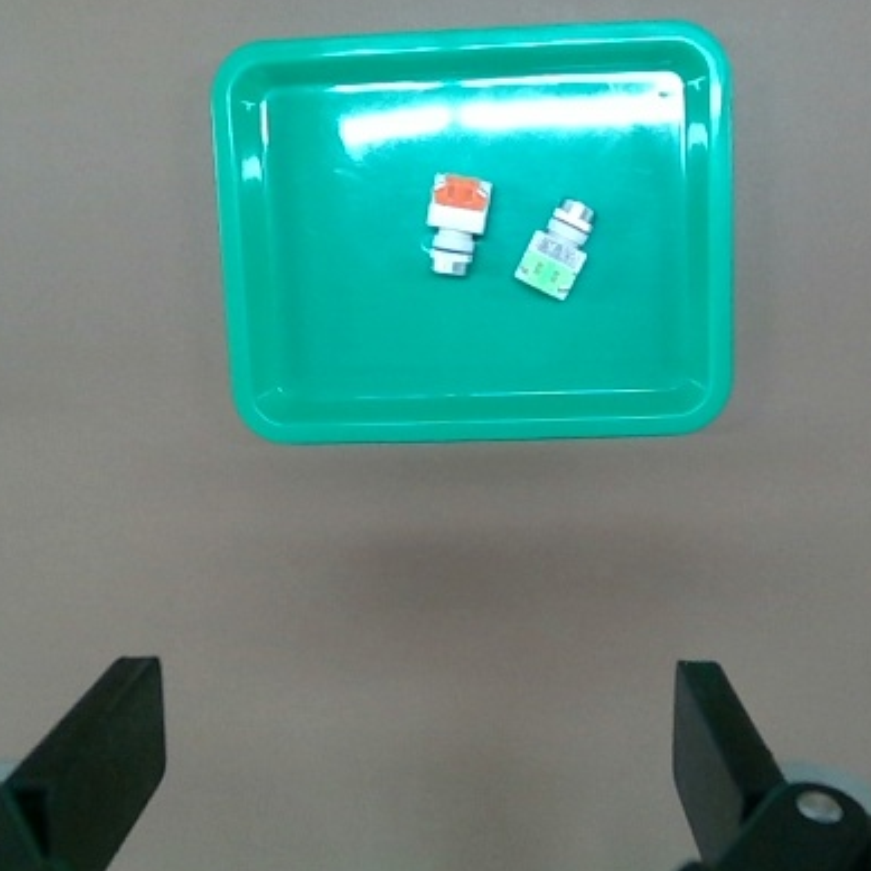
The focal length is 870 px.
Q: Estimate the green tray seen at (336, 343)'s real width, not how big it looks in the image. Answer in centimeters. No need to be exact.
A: 33 centimeters
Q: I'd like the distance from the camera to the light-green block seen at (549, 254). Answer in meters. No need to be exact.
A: 0.56 meters
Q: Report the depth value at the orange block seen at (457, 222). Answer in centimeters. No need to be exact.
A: 55 centimeters
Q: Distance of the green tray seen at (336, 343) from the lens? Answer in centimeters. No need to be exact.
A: 60 centimeters
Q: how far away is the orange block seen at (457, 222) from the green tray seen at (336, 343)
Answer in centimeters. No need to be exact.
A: 12 centimeters
